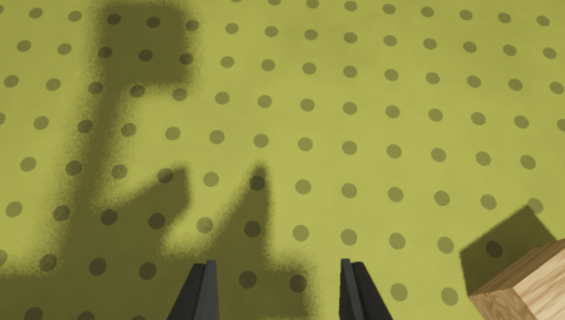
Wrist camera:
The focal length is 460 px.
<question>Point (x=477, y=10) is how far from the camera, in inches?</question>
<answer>~11.6in</answer>
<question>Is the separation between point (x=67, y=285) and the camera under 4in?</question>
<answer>No</answer>
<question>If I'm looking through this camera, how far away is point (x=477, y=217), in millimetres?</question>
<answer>~246mm</answer>
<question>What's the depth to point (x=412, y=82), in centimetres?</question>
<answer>~27.4cm</answer>
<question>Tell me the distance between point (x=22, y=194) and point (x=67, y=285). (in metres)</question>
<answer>~0.055m</answer>
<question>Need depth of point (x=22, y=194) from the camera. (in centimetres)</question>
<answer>~23.9cm</answer>
